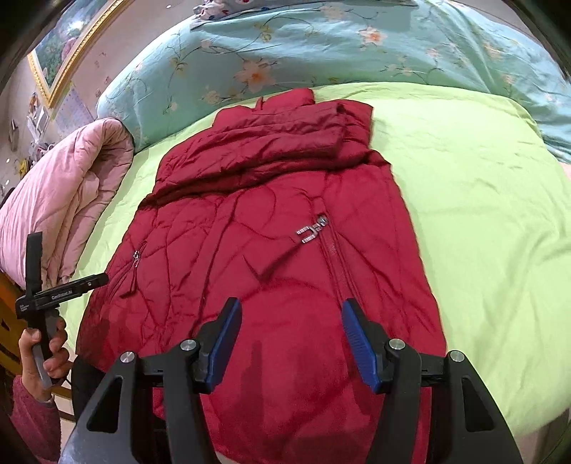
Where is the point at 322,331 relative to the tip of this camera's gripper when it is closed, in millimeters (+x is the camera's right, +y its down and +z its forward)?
(21, 22, 9)

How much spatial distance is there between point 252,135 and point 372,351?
34.4 cm

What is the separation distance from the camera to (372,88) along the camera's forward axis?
402 mm

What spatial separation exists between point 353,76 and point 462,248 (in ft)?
1.573

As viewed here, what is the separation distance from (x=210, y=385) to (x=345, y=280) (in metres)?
0.126

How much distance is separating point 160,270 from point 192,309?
0.332 feet

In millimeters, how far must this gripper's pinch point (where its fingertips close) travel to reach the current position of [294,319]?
29

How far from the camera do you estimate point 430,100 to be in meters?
0.344

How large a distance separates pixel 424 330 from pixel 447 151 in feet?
0.945

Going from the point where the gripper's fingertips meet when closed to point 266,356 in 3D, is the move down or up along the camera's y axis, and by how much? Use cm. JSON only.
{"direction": "down", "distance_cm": 4.0}

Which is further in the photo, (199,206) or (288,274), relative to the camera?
(199,206)

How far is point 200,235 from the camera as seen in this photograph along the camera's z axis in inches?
11.28

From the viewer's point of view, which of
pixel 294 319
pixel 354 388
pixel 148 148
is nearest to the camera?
pixel 354 388

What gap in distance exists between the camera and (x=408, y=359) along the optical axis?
0.063 meters

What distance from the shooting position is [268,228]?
0.237m

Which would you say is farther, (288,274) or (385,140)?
(385,140)

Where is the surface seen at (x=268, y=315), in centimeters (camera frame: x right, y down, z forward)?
(-1.5, 5.5, 16.3)

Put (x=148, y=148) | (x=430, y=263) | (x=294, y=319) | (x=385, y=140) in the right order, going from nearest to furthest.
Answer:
(x=294, y=319)
(x=430, y=263)
(x=385, y=140)
(x=148, y=148)

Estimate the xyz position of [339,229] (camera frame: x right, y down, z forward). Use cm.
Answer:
(4.8, -1.3, 20.1)

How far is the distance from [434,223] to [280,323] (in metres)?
0.185

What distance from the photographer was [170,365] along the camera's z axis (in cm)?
6.1

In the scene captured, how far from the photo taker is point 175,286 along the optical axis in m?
0.249

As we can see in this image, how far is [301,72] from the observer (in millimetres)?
428

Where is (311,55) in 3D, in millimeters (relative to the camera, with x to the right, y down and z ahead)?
(56, -449, 384)

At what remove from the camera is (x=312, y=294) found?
0.166 metres

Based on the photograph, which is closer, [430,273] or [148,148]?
[430,273]

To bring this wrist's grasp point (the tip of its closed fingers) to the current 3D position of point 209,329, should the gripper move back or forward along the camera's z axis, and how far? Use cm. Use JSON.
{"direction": "back", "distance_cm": 4.3}
